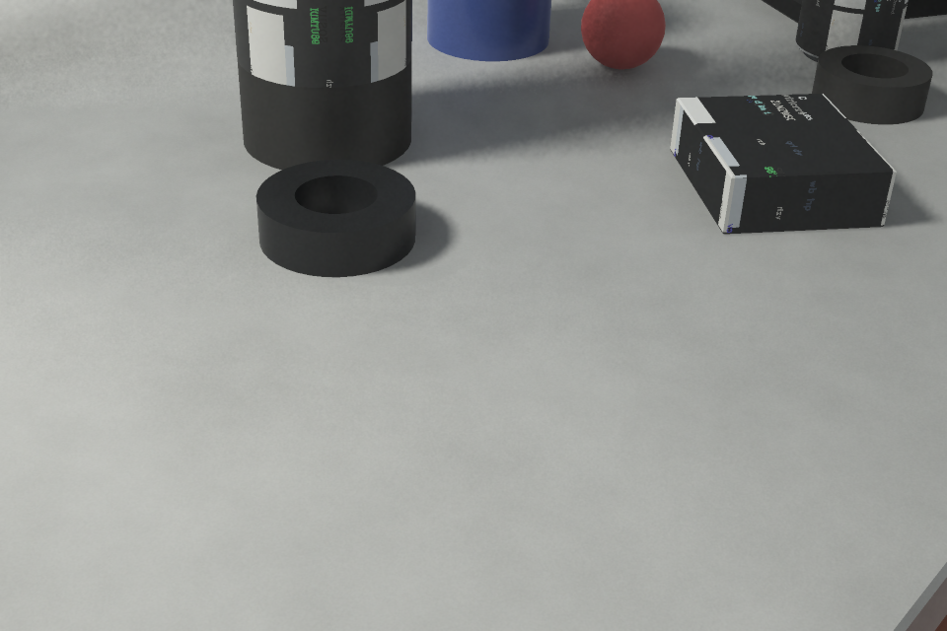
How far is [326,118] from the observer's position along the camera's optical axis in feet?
1.74

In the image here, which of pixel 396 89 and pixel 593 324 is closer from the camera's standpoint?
pixel 593 324

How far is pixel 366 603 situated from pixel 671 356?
6.03 inches

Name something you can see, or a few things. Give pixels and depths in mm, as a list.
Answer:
- ball (622, 32): 628 mm

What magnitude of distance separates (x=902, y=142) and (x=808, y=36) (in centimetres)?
10.4

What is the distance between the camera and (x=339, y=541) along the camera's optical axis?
355 mm

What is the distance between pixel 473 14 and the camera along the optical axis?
64.8 centimetres

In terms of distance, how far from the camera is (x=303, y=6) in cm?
50.4

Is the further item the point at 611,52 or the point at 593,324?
the point at 611,52

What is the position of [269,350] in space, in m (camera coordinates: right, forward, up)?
(-0.069, 0.433, -0.012)

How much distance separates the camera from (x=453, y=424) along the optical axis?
0.40m

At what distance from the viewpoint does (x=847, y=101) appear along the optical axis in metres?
0.61

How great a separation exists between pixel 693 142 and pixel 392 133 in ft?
0.43

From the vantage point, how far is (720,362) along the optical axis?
0.43 meters

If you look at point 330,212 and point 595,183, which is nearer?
point 330,212

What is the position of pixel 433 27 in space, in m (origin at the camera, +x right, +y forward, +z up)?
(-0.021, 0.669, 0.152)

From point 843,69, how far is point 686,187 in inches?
5.08

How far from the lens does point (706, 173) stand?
526 millimetres
